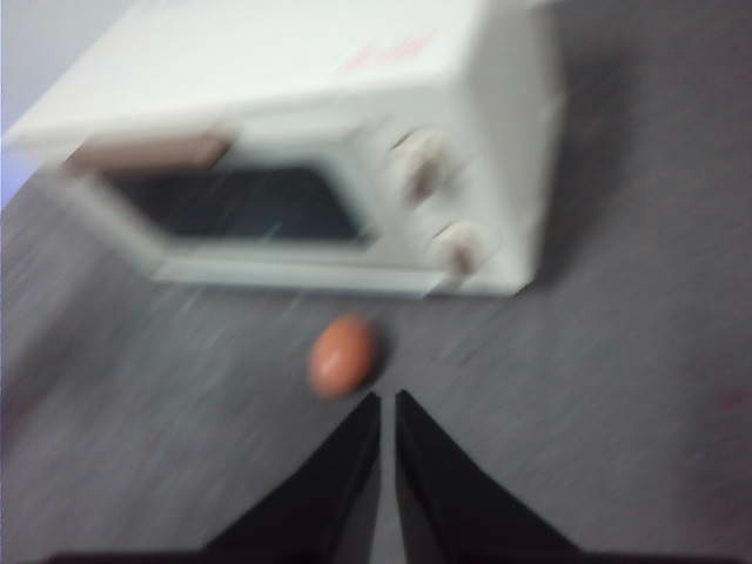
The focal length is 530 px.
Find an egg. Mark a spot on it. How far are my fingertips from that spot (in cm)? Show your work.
Where the fingertips would meet: at (389, 407), depth ~ 12.3 cm
Egg: at (343, 353), depth ~ 37.4 cm
Forward = object depth - fingertip depth = 37.4 - 12.3 = 25.1 cm
Right of the fingertips ~ -3.0 cm
Down from the fingertips ~ 2.2 cm
Distance = sqrt(forward**2 + right**2 + down**2) = sqrt(25.1**2 + (-3.0)**2 + 2.2**2) = 25.4 cm
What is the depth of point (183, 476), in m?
0.403
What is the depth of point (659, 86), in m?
0.470
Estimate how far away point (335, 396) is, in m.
0.399
